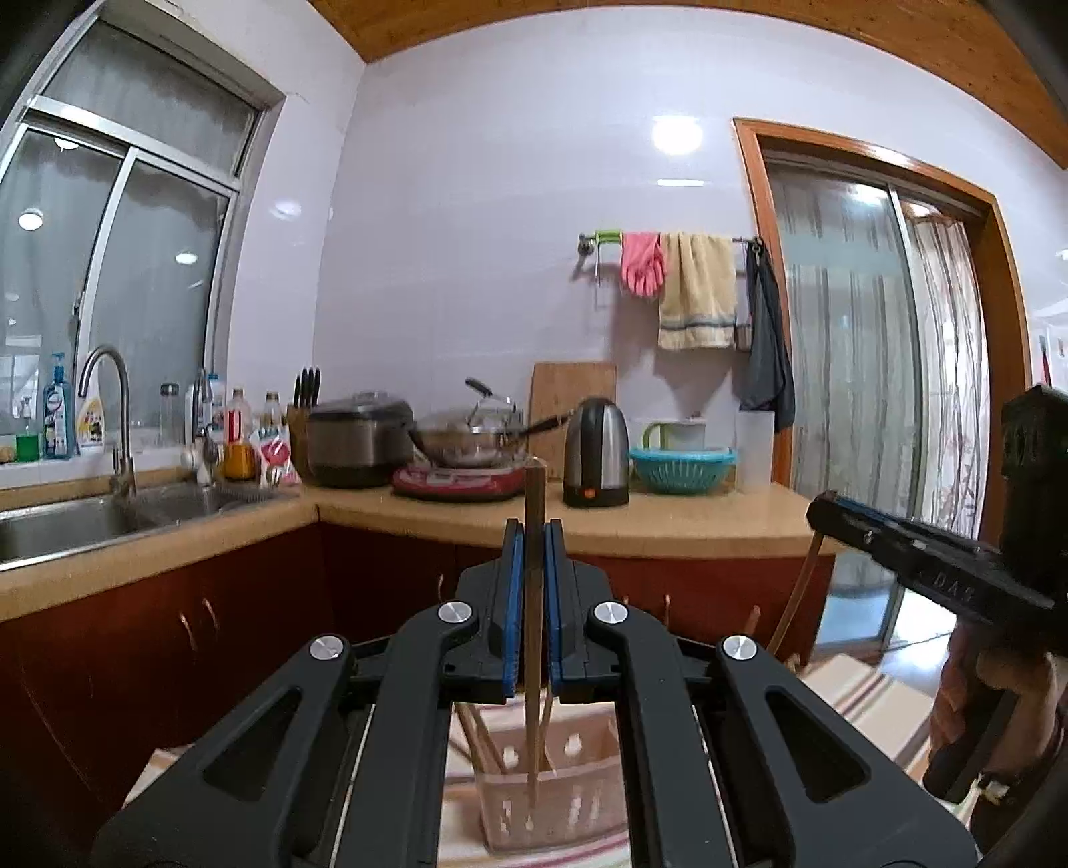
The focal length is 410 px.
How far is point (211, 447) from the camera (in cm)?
90.3
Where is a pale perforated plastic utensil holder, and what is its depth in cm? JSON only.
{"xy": [595, 772], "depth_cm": 22.1}
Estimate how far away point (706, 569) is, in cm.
64.4
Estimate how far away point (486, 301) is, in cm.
132.0
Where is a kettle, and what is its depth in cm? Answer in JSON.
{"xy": [595, 450], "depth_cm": 83.2}
